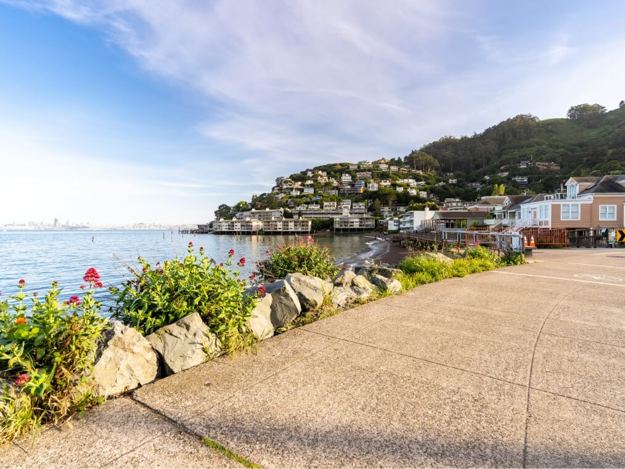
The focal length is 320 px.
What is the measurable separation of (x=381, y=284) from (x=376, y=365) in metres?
3.58

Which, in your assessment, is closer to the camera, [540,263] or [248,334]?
[248,334]

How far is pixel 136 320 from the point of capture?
3377mm

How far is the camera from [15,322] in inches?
98.7

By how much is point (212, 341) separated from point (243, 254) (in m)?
39.0

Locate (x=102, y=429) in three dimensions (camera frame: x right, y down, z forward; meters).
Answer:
(-1.47, 1.37, 2.20)

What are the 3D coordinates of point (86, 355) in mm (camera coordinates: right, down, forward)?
(-1812, 974, 2527)

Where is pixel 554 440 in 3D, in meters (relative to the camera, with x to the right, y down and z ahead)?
(1.58, 1.35, 2.06)

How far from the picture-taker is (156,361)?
10.0ft

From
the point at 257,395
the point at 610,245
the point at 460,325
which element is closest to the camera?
the point at 257,395

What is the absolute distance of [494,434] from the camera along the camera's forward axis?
2.12 m

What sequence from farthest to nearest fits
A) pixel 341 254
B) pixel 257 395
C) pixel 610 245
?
pixel 341 254
pixel 610 245
pixel 257 395

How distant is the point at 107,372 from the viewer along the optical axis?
2676 millimetres

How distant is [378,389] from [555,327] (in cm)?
327

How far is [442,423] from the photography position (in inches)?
88.4

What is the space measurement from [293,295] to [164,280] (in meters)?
1.76

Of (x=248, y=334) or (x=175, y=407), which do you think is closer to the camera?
(x=175, y=407)

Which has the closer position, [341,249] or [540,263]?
[540,263]

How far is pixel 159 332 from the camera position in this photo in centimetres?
319

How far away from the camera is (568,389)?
2734mm

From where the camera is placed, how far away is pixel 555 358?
11.0 ft

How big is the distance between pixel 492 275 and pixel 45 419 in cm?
965

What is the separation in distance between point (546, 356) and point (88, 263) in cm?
3488
